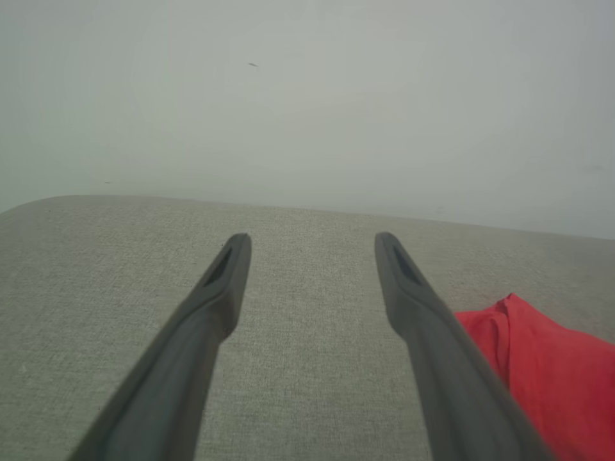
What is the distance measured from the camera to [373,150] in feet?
1.772

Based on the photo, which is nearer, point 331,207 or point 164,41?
point 164,41

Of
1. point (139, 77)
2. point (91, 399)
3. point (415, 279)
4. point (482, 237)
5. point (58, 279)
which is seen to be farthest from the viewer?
point (139, 77)

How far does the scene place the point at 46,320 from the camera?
238 mm

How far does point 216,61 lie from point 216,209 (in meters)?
0.243

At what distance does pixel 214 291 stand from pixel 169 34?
52.1cm

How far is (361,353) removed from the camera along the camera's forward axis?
231 millimetres

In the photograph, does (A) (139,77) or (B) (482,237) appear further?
(A) (139,77)

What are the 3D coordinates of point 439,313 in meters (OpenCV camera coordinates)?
(0.031, 0.019, 0.072)

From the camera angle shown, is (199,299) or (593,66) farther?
(593,66)

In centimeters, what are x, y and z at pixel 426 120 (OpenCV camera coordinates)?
(19.9, -18.7, 51.1)

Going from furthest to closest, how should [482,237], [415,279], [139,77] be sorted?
[139,77] → [482,237] → [415,279]

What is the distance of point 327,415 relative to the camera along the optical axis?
19.4cm

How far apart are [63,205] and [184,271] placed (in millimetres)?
230

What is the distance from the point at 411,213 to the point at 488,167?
0.161 metres

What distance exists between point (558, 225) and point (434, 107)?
0.383m

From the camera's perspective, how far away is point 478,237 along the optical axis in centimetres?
40.1

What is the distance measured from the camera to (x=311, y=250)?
1.104 feet

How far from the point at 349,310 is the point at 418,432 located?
100 mm

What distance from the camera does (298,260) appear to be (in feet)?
1.043

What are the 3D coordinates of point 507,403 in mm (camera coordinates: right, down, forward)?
(36, 32, 54)

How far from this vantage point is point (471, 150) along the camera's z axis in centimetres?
53.6

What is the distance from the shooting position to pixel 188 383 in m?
0.063
